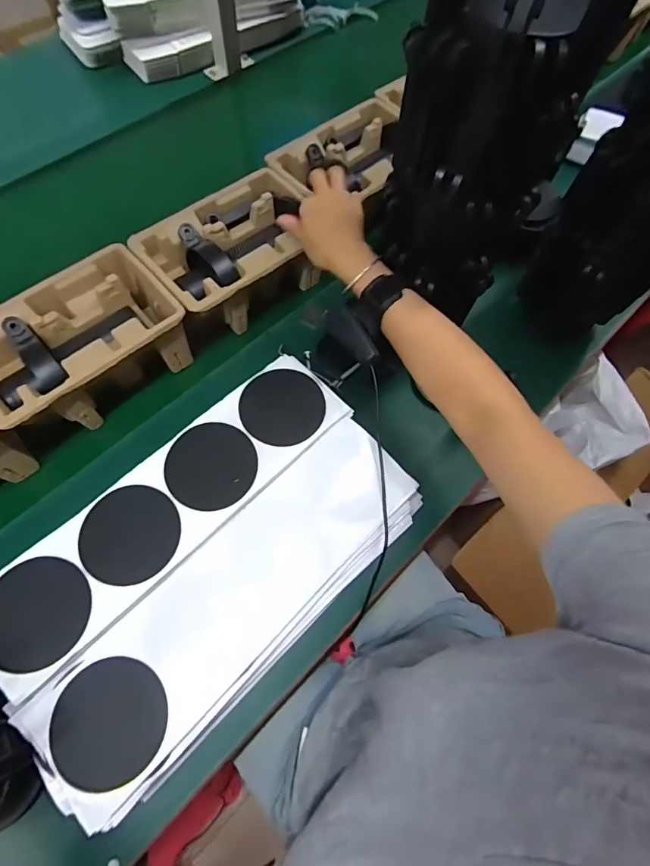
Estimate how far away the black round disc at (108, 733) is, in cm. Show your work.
Opposite edges: (108, 657), (108, 791)
True span ≈ 11.5 cm
Span in the image = 791 − 657 = 134 px
Focal length ≈ 420 px
Distance from the camera = focal length × true span ÷ span in the image = 420 × 11.5 ÷ 134 = 36.0 cm
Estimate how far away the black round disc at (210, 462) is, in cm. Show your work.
Opposite edges: (163, 467), (257, 467)
True span ≈ 9.9 cm
Span in the image = 257 − 163 = 94 px
Distance from the camera = focal length × true span ÷ span in the image = 420 × 9.9 ÷ 94 = 44.2 cm
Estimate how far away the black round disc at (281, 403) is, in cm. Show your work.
Opposite edges: (238, 407), (325, 407)
True span ≈ 9.9 cm
Span in the image = 325 − 238 = 87 px
Distance from the camera = focal length × true span ÷ span in the image = 420 × 9.9 ÷ 87 = 47.8 cm
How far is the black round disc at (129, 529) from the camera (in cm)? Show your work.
Opposite edges: (78, 537), (180, 536)
True span ≈ 10.1 cm
Span in the image = √((180 − 78)² + (537 − 536)²) = 102 px
Distance from the camera = focal length × true span ÷ span in the image = 420 × 10.1 ÷ 102 = 41.6 cm
